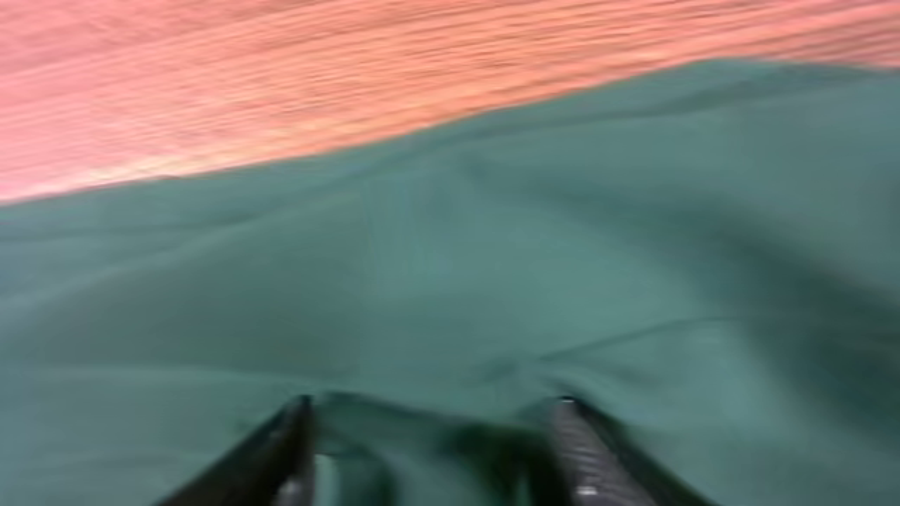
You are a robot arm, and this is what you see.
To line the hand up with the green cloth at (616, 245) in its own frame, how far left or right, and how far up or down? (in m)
0.039 meters to the right, 0.029 meters up.

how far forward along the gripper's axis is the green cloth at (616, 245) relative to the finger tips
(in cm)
Approx. 2.4 centimeters.

